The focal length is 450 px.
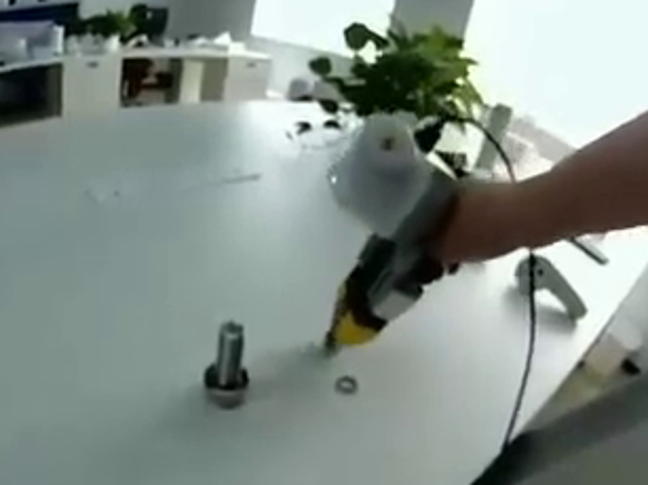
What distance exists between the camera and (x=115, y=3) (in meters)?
4.189

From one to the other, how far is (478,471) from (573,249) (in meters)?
0.749

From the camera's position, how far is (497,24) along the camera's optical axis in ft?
8.257

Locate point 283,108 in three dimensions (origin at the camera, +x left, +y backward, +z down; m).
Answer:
(0.118, -1.404, -0.438)

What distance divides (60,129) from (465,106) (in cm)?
96.5

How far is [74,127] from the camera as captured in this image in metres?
0.924

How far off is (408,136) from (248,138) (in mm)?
760

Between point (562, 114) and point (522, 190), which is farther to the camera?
point (562, 114)

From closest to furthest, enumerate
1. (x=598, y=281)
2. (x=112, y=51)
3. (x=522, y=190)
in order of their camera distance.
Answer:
(x=522, y=190)
(x=598, y=281)
(x=112, y=51)

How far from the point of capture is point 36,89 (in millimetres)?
3978

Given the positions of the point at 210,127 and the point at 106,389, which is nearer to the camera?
the point at 106,389

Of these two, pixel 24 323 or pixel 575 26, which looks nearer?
pixel 24 323

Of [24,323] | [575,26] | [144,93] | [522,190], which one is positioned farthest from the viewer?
[144,93]

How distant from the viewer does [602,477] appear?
248mm

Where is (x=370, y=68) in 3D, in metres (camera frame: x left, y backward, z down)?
(-0.115, -1.008, -0.419)

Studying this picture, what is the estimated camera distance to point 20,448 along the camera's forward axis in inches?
9.39

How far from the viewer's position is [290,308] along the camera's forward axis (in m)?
0.456

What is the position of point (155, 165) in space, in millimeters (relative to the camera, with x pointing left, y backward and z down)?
(291, -750, -147)

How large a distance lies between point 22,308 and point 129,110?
2.916 ft

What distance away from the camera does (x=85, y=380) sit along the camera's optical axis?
0.310m

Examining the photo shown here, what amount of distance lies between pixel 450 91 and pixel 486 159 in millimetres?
307

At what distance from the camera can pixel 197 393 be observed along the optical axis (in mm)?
328

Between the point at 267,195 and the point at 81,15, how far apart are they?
4.895 metres
